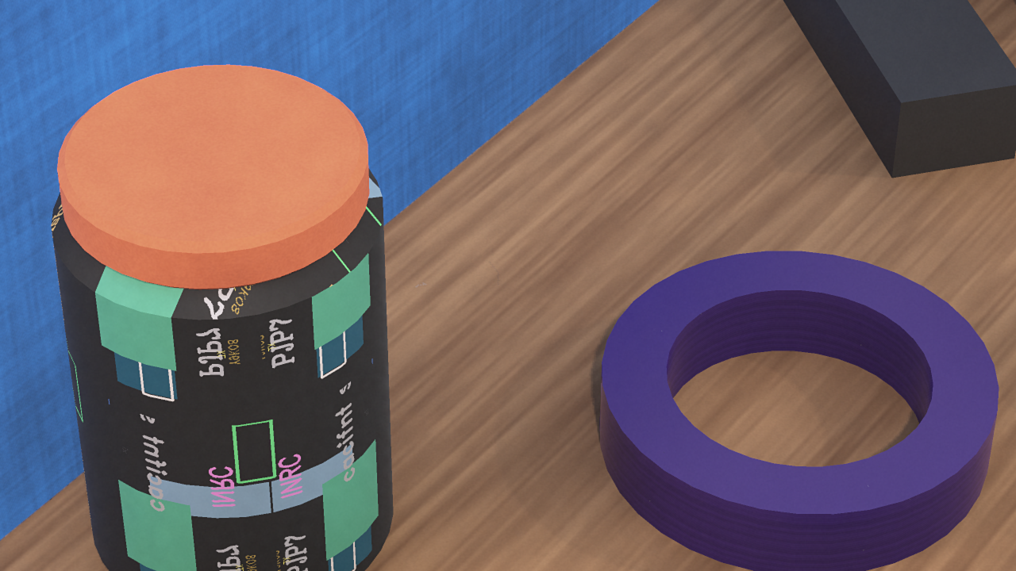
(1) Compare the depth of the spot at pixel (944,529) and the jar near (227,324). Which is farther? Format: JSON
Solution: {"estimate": "spot at pixel (944,529)"}
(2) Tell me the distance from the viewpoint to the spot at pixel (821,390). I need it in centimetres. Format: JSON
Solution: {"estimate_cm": 79.5}
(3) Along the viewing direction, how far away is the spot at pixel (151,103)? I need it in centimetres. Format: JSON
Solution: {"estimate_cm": 68.1}
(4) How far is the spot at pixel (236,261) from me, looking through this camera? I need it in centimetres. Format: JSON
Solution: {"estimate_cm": 64.0}
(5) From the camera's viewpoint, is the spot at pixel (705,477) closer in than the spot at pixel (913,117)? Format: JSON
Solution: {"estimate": true}
